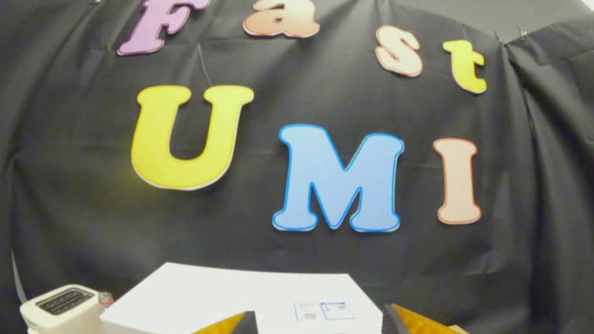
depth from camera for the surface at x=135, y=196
Around 24.9 inches.
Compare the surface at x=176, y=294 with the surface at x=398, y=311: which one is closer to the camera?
The surface at x=398, y=311, I think.
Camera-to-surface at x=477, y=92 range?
33.2 inches from the camera.
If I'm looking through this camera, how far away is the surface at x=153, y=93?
Around 27.5 inches.
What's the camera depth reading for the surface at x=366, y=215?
Approximately 28.1 inches.
